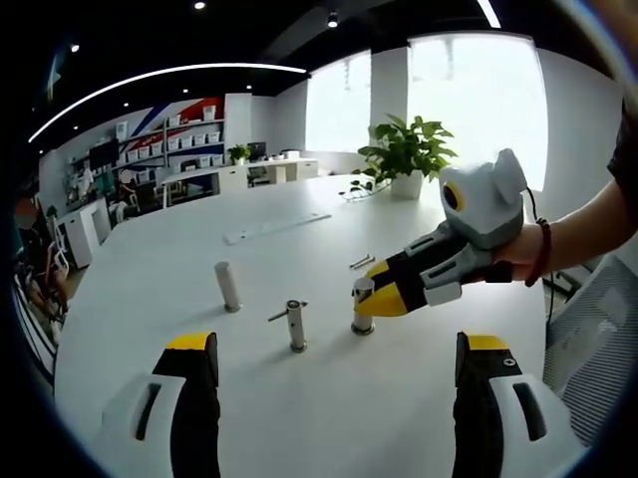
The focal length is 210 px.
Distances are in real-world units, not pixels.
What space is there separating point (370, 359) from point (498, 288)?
0.275 metres

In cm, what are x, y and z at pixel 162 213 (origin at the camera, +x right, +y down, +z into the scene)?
(-69.3, -11.9, 65.8)

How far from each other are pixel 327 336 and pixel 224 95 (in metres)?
5.729

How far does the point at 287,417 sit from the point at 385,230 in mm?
447

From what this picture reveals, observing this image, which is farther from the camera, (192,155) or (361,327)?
(192,155)

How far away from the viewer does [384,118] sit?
7.987 feet

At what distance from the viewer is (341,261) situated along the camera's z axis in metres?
0.371

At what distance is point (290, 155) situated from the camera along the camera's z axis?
3567 mm

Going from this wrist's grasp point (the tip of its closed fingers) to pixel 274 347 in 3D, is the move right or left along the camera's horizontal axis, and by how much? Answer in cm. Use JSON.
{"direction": "left", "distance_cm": 6.5}

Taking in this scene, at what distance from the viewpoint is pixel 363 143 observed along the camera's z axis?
2.997m

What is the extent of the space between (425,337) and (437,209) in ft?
2.024

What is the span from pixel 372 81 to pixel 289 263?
3.145m

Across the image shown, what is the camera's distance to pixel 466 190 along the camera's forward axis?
13.7 centimetres

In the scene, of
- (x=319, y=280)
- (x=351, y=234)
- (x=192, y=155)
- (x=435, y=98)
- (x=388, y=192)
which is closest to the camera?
(x=319, y=280)

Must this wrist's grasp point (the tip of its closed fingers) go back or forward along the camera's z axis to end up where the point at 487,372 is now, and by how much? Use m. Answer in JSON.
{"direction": "back", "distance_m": 0.059}

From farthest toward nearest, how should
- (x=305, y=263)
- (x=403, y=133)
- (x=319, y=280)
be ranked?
1. (x=403, y=133)
2. (x=305, y=263)
3. (x=319, y=280)

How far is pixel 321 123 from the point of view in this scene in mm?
3568

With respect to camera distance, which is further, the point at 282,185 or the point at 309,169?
the point at 309,169

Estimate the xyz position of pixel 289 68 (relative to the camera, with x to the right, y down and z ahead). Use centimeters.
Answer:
(-79.5, -328.5, 291.3)

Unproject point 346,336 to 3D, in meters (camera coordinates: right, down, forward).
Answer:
(0.016, 0.105, 0.220)

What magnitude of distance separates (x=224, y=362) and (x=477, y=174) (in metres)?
0.288

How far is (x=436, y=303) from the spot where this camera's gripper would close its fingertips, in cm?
9.8

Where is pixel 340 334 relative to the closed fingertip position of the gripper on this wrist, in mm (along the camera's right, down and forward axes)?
(6, 45, 108)

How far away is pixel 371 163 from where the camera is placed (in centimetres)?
77.2

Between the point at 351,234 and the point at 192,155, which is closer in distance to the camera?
the point at 351,234

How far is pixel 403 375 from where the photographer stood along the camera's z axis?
16.8 cm

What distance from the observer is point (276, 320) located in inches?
9.40
